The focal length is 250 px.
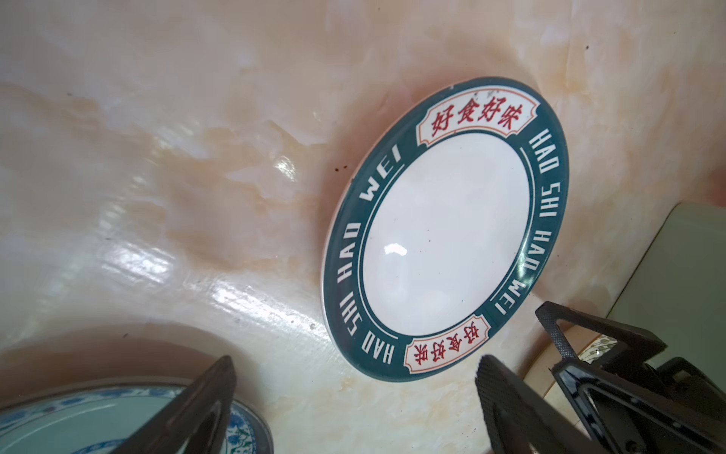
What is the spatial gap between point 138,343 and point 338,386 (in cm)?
12.2

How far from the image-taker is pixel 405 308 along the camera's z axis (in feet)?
0.56

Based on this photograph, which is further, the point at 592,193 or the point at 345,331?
the point at 592,193

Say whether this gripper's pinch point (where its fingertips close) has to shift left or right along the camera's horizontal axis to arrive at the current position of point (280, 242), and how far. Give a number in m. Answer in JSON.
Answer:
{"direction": "left", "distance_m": 0.038}

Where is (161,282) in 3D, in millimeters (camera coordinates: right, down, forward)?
(-85, 24, 110)

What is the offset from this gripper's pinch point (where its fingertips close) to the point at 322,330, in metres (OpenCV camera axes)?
(-0.021, 0.011, 0.062)

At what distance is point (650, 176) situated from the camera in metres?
0.26

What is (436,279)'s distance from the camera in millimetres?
174

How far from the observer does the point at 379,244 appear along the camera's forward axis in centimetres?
14.3

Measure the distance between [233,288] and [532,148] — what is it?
7.40 inches

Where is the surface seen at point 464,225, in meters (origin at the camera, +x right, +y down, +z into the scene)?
(0.071, 0.002, 0.167)

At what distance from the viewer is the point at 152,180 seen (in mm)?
96

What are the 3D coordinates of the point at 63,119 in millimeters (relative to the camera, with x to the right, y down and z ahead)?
(-95, -31, 82)

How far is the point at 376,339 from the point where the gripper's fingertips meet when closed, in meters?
0.07

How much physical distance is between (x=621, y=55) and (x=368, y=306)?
243 millimetres

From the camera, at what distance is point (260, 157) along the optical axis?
10.9 cm

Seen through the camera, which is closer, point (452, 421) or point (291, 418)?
point (291, 418)

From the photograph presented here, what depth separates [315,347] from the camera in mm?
158

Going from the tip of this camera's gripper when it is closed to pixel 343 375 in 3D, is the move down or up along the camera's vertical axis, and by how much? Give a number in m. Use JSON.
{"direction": "down", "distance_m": 0.049}

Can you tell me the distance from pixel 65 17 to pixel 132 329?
0.354 feet

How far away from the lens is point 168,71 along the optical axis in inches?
3.46

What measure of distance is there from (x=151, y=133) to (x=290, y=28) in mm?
63

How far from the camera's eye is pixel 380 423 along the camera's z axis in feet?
0.71

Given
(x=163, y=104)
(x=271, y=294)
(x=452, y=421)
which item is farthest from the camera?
(x=452, y=421)

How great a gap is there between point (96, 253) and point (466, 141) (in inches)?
6.87

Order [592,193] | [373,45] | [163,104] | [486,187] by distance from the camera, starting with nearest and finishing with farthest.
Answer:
1. [163,104]
2. [373,45]
3. [486,187]
4. [592,193]

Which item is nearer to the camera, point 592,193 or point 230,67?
point 230,67
